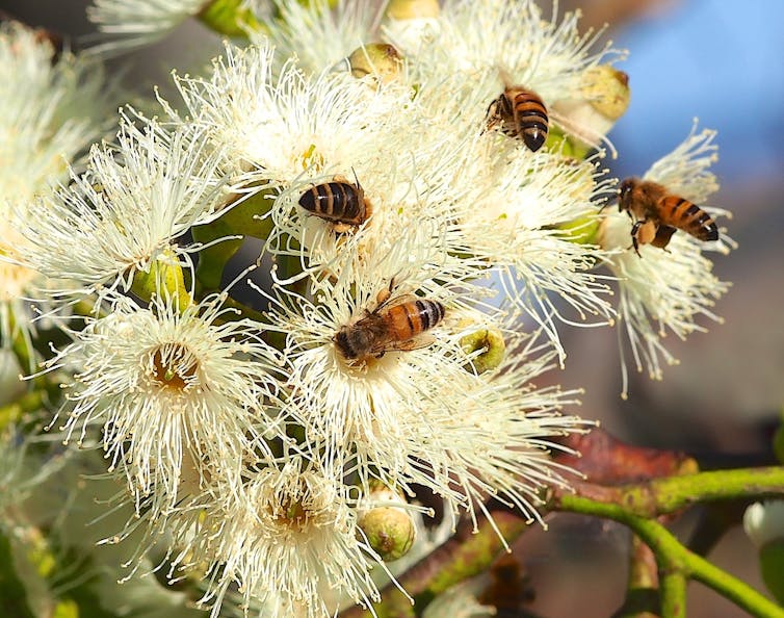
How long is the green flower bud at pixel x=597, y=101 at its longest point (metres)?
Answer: 0.011 m.
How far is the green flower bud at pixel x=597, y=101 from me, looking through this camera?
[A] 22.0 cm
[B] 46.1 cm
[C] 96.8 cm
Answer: [A]
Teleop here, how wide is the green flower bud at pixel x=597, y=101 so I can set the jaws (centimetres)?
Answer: 0.6 cm.
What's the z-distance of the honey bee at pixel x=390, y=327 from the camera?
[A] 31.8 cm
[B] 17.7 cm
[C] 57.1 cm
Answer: [B]
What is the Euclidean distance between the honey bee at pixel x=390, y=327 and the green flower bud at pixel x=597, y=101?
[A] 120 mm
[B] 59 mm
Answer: [B]
